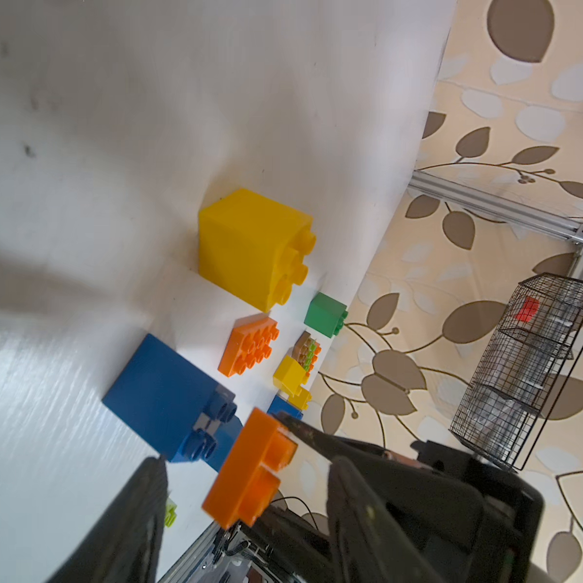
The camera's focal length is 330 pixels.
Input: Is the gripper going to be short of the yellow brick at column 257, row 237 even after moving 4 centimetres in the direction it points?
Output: yes
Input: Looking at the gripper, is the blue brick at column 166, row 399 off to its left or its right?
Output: left
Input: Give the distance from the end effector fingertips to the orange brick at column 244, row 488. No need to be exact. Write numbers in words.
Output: three centimetres
